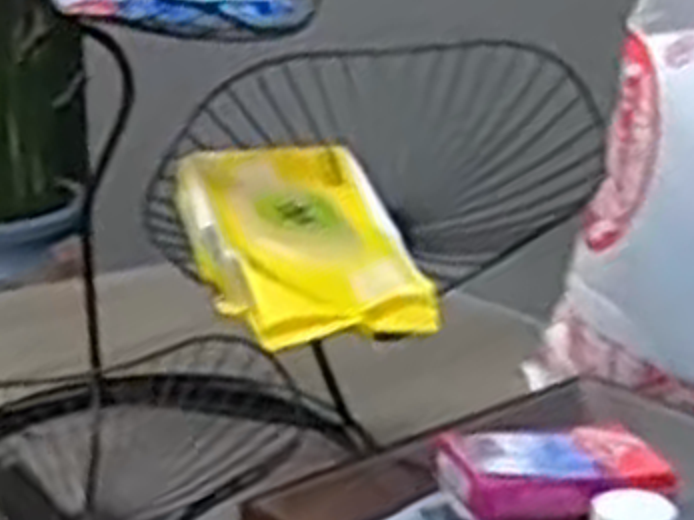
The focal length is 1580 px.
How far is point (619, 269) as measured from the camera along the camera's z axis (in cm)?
92.5

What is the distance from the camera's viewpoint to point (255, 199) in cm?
84.4

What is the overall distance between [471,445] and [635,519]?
5.37 inches

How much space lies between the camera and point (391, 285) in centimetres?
78.2

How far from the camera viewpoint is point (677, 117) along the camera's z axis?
0.88 metres

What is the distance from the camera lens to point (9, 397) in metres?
0.87

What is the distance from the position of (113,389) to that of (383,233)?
18.4 centimetres

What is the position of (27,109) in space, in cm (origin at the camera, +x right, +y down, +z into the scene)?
(-49.5, -23.7, 242.6)

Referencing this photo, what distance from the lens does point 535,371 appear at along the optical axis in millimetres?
1041

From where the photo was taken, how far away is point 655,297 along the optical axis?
90.4 centimetres

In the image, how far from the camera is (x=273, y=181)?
0.87m

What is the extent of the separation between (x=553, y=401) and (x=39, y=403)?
1.083 feet

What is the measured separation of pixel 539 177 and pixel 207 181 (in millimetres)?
187

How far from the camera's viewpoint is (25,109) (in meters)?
2.43

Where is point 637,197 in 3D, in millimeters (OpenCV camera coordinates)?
(155, -34, 908)

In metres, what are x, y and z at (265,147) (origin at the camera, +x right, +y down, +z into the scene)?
(-0.049, -0.067, 0.941)
